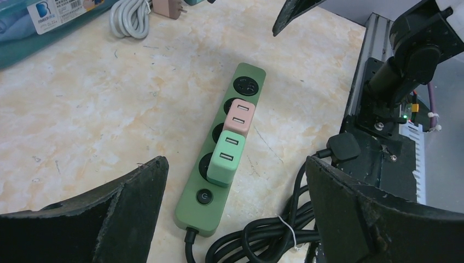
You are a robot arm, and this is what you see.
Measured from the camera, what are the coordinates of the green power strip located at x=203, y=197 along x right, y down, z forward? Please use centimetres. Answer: (-3.3, 6.7, 24.0)
